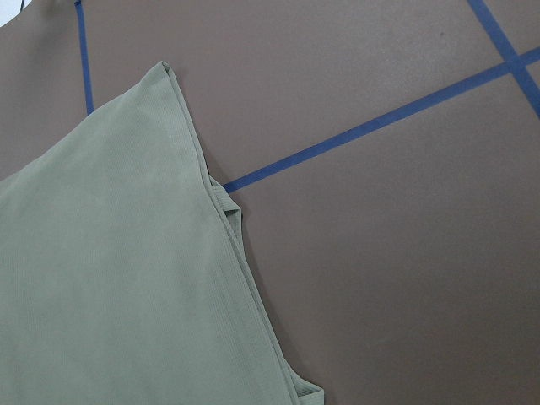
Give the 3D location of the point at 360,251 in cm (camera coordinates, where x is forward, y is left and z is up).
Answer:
(29.9, -6.9, -3.8)

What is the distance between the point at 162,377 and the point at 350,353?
0.160 metres

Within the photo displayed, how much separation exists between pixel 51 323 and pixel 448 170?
38.9 centimetres

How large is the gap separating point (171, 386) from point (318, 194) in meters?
0.200

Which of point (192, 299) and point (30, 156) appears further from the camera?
point (30, 156)

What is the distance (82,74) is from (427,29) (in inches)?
15.54

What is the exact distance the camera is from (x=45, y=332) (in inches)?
15.08

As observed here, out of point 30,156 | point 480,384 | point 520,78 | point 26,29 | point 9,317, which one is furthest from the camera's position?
point 26,29

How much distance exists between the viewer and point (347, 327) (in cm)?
28.8

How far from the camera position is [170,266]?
353 mm

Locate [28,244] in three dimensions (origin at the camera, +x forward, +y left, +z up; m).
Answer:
(0.435, 0.271, -0.048)

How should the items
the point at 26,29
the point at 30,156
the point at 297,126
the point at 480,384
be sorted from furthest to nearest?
the point at 26,29, the point at 30,156, the point at 297,126, the point at 480,384

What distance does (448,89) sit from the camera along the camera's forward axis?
306 mm

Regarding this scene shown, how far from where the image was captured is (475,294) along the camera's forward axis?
26.3cm

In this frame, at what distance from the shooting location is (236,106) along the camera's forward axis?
380mm

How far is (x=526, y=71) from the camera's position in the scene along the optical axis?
0.288 m

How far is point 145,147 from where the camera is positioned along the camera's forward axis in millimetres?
410

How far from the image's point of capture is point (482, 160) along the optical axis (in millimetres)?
283

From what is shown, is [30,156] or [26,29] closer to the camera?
[30,156]

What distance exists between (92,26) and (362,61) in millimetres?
361

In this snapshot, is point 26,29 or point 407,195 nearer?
point 407,195

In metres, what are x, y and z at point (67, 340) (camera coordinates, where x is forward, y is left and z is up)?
(0.373, 0.195, -0.133)

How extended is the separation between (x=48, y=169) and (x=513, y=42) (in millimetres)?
479
